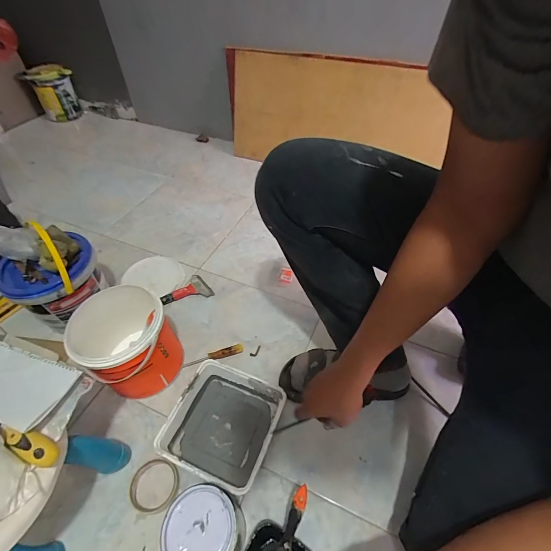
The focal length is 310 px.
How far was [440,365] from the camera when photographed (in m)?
0.743

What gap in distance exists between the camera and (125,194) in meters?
1.214

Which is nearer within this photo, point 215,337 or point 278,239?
point 278,239

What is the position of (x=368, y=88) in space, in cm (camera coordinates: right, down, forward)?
(31.5, -63.5, 106.5)

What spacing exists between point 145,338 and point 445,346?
2.254ft

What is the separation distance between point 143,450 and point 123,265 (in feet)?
1.780

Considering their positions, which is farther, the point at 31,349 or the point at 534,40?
the point at 31,349

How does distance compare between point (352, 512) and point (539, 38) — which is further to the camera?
point (352, 512)

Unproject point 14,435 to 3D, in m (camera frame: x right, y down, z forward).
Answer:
(-0.365, 0.224, 0.440)

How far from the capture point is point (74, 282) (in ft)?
2.288

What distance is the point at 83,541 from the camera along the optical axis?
53.6cm

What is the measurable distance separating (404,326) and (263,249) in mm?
648

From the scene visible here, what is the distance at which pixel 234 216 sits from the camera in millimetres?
1107

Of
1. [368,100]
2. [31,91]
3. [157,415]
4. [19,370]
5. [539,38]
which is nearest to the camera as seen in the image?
[539,38]

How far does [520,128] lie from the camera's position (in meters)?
0.248

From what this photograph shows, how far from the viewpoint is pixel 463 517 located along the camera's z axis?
1.340 feet

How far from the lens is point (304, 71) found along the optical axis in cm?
106.5

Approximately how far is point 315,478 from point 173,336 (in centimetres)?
41.6

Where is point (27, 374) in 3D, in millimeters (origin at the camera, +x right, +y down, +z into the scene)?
(-402, 161, 510)

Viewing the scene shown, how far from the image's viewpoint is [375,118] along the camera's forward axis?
1.249m

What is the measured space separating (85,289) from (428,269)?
2.422ft

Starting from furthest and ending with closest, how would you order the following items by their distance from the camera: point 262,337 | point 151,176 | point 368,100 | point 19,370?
1. point 151,176
2. point 368,100
3. point 262,337
4. point 19,370

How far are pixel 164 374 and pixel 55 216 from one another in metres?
0.878
